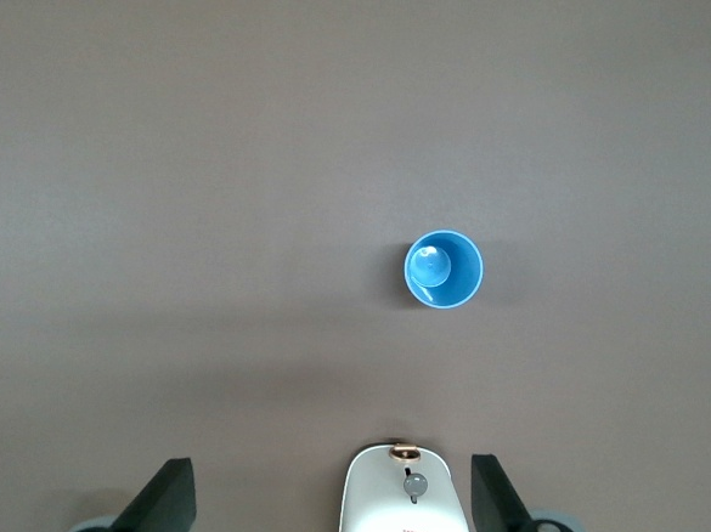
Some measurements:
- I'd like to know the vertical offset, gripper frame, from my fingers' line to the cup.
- Up 0.047 metres
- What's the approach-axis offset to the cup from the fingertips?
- 0.425 metres
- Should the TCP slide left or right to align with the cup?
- Right
